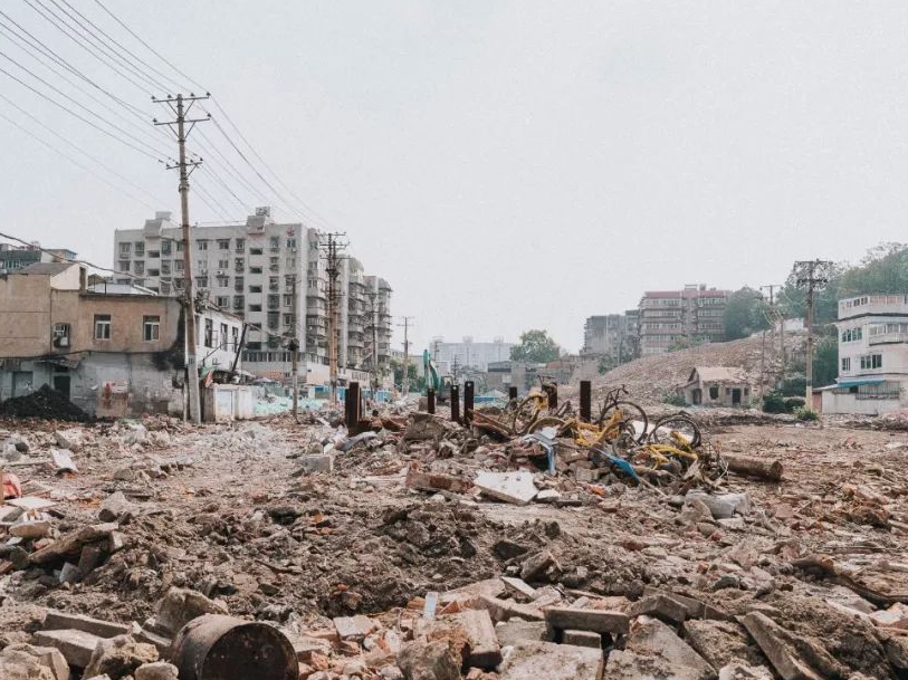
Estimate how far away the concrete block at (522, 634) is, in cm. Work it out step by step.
Edges: (496, 634), (547, 627)
Actual size ≈ 29.6 cm
Size in the image = √((547 - 496)² + (634 - 627)²) = 51 px
Focal length ≈ 690 px
Distance = focal length · actual size / size in the image = 690 · 29.6 / 51 = 400.5 cm
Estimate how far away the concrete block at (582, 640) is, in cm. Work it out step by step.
Edges: (562, 636), (602, 641)
Actual size ≈ 21.0 cm
Size in the image = √((602 - 562)² + (641 - 636)²) = 40 px
Distance = focal length · actual size / size in the image = 690 · 21.0 / 40 = 362.2 cm
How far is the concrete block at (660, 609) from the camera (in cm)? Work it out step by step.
Edges: (632, 604), (690, 618)
Actual size ≈ 32.2 cm
Size in the image = √((690 - 632)² + (618 - 604)²) = 60 px
Distance = focal length · actual size / size in the image = 690 · 32.2 / 60 = 370.3 cm
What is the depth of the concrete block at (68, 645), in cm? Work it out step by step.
Edges: (33, 633), (89, 664)
Actual size ≈ 34.3 cm
Size in the image = √((89 - 33)² + (664 - 633)²) = 64 px
Distance = focal length · actual size / size in the image = 690 · 34.3 / 64 = 369.8 cm
